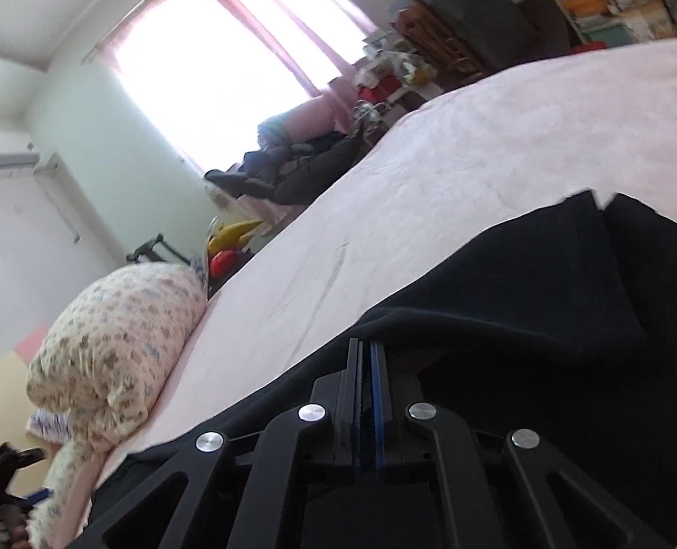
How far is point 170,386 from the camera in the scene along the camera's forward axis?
25.70 inches

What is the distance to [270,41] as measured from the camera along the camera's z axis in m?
1.81

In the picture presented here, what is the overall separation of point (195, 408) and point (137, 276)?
0.65 metres

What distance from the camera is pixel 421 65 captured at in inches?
61.78

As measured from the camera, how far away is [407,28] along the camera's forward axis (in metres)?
1.38

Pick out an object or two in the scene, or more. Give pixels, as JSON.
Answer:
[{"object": "pants", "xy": [635, 344]}]

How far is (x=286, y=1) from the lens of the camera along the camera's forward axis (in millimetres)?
1745

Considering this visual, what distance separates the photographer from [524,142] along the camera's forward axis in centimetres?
29.8

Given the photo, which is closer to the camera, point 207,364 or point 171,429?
point 171,429

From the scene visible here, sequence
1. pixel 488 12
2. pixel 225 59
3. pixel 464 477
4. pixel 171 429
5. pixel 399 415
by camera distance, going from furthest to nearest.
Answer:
pixel 225 59 → pixel 488 12 → pixel 171 429 → pixel 399 415 → pixel 464 477

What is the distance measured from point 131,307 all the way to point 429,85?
1863 millimetres

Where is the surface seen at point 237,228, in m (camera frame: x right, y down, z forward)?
(-0.600, -0.270, 1.873)

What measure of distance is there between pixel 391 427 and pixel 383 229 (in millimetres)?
357

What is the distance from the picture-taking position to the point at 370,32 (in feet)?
6.30

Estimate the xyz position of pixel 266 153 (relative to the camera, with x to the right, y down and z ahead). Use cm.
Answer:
(-34.1, -55.5, 142.5)

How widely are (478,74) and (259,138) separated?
118.0cm

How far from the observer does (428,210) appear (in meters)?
0.35

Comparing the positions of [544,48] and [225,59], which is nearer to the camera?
[544,48]
